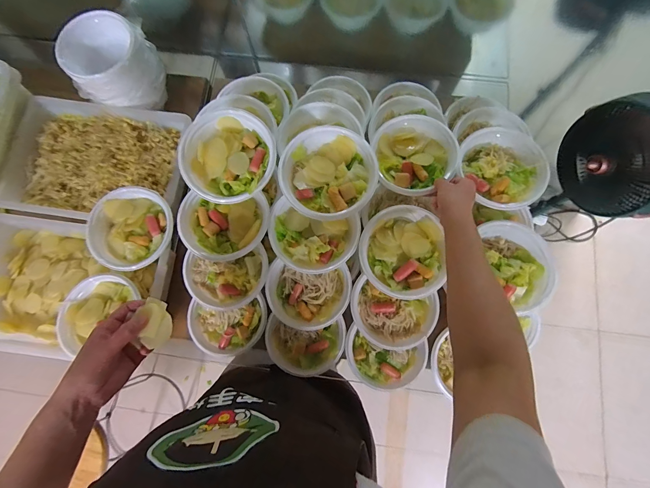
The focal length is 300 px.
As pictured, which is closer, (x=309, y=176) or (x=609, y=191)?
(x=309, y=176)

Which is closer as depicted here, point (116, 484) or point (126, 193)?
point (116, 484)

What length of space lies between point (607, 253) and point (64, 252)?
258.1 centimetres

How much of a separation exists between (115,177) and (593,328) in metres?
2.223

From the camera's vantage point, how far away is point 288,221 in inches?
23.51

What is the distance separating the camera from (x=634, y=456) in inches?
58.13

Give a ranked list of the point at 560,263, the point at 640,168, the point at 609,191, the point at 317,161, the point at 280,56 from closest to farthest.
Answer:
the point at 317,161 → the point at 640,168 → the point at 609,191 → the point at 280,56 → the point at 560,263

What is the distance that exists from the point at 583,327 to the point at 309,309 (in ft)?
5.785

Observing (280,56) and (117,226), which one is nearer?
(117,226)

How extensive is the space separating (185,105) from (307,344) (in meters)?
0.815

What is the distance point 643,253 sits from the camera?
1.719 metres

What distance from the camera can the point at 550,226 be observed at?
5.317ft

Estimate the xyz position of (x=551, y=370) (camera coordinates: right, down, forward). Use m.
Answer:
(1.198, 0.670, 1.605)

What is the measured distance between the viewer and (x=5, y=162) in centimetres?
82.1

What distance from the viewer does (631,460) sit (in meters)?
1.471

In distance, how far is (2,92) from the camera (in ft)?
2.867

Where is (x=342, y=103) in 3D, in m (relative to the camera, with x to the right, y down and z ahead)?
(0.041, -0.336, 0.727)

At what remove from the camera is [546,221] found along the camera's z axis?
5.255ft

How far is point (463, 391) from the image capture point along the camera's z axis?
33.9 centimetres

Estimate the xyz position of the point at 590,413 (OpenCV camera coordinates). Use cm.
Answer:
(133.8, 85.1, 152.4)

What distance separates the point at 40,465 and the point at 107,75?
776mm

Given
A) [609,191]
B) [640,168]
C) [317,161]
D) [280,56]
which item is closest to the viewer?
[317,161]

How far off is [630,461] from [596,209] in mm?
1585
